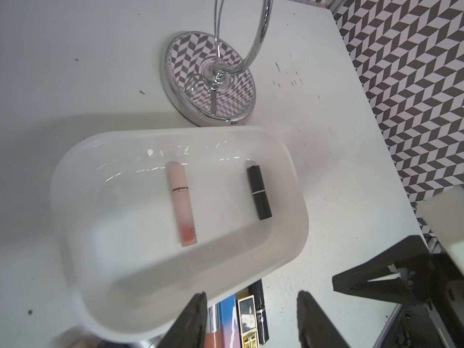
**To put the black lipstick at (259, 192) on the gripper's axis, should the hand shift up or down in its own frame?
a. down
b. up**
a

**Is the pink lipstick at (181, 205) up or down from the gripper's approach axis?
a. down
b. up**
a

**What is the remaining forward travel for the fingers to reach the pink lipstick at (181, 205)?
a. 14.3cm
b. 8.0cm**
a

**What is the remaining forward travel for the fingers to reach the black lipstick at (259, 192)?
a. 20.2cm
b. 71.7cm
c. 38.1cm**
a

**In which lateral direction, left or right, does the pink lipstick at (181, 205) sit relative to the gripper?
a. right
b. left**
b

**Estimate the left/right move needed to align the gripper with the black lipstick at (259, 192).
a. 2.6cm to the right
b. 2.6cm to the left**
a

